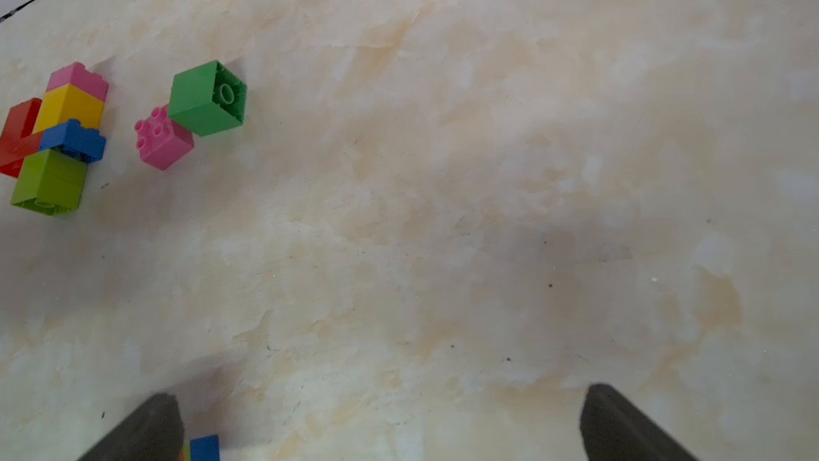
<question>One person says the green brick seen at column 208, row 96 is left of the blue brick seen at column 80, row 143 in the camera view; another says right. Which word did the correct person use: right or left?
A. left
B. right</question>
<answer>B. right</answer>
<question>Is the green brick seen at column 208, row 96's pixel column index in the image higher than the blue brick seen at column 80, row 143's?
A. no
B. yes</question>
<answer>B. yes</answer>
